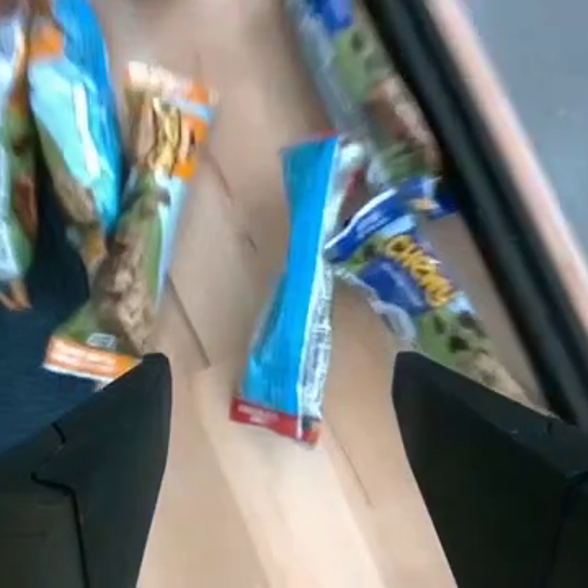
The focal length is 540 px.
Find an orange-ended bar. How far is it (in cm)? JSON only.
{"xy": [124, 245], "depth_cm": 20.8}
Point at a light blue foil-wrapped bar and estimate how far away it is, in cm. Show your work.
Pixel: (286, 286)
Edge pixels: (273, 430), (334, 136)
Apparent size = √((334 − 273)² + (430 − 136)²) = 300 px
Actual size ≈ 11.8 cm
Depth = focal length × actual size ÷ apparent size = 540 × 11.8 ÷ 300 = 21.2 cm
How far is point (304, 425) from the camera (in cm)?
21.1
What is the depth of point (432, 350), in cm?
21.3
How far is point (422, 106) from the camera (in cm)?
22.3
